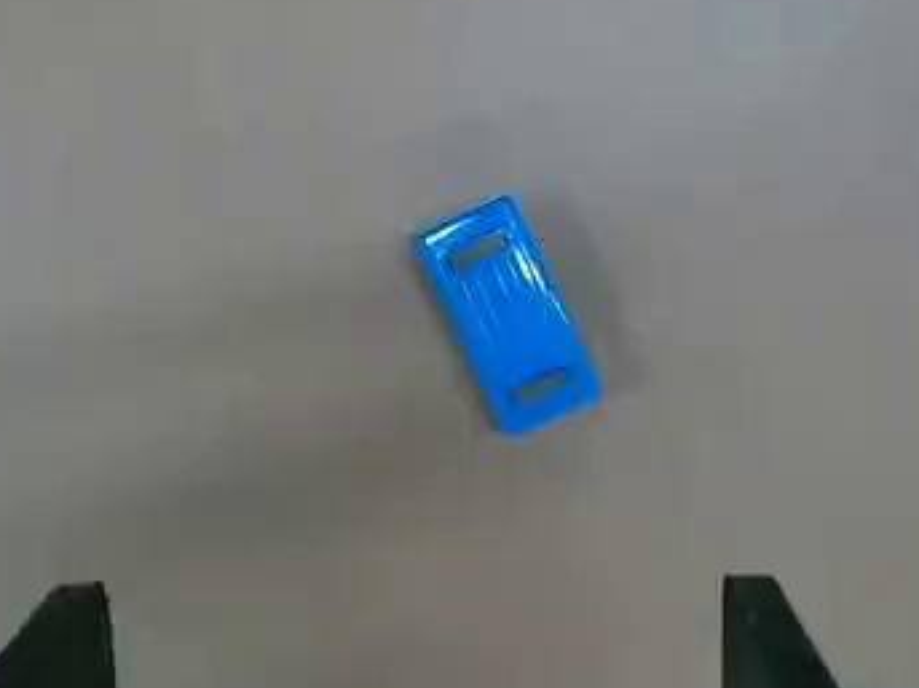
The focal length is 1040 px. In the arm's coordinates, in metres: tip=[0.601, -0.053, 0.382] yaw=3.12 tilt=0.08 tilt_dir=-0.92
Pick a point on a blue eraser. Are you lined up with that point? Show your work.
Blue eraser: pixel (483, 258)
Where the gripper would land: (501, 297)
Error right in the picture ≈ -0.008 m
Error up in the picture ≈ 0.018 m
Picture right, in the arm's axes = (cos(yaw), sin(yaw)) = (cos(3.12), sin(3.12)) = (-1.000, 0.022)
Picture up, in the arm's axes = (-sin(yaw), cos(yaw)) = (-0.022, -1.000)
Move = error right × picture right + error up × picture up = -0.008 × (-1.000, 0.022) + 0.018 × (-0.022, -1.000) = (0.008, -0.018) m
New position = tip + move = (0.601, -0.053) + (0.008, -0.018) = (0.609, -0.071) m
Distance to move = √(0.008² + (-0.018)²) = 0.01970 m
Lined up (within 0.02 m)? 0.01970 < 0.02, so yes
